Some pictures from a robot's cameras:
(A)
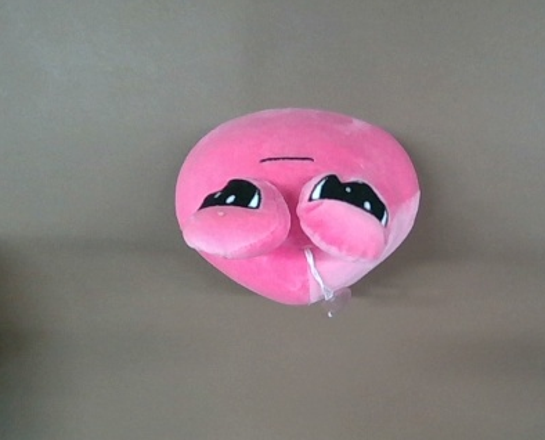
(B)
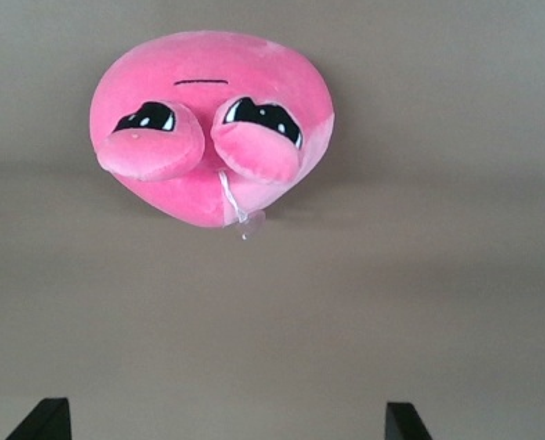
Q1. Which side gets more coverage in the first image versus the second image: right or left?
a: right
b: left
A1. b

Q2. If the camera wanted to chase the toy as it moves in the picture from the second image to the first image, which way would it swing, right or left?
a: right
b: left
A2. a

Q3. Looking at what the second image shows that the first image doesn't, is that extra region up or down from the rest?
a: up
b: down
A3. b

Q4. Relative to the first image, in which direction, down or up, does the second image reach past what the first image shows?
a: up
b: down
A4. b

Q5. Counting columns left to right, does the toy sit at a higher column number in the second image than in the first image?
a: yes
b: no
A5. b

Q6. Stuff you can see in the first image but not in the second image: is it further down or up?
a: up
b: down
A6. a

